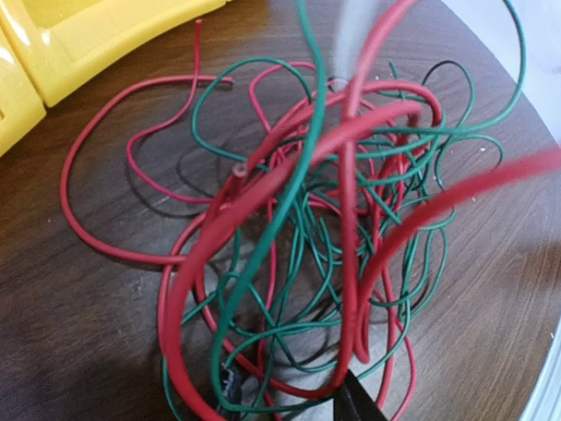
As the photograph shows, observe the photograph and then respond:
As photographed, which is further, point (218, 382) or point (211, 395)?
point (211, 395)

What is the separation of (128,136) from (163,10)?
0.212 feet

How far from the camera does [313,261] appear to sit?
0.134 meters

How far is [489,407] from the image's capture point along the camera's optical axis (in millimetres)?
134

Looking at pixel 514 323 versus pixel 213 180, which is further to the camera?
pixel 514 323

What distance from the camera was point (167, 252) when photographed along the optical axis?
0.114 m

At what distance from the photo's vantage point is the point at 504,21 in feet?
1.399

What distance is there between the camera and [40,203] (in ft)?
0.334

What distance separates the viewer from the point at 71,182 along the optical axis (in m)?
0.111

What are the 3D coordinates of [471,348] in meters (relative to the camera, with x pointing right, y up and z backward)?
(0.112, -0.080, -0.146)

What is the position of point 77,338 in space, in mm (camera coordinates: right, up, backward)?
(-73, -45, -89)

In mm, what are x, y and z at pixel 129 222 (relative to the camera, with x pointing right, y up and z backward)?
(-60, -4, -114)

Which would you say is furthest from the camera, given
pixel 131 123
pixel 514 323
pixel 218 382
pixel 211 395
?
pixel 514 323

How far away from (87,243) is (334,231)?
106 millimetres

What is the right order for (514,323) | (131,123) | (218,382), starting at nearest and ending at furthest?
(218,382)
(131,123)
(514,323)

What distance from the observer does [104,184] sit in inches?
4.56

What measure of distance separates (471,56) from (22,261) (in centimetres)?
53.8

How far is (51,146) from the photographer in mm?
113

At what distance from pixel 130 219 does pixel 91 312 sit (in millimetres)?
40

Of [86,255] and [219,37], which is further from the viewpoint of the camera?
[219,37]

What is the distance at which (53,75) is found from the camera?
3.44 inches

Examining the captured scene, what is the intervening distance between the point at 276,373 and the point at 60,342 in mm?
83

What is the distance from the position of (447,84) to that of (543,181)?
0.182m
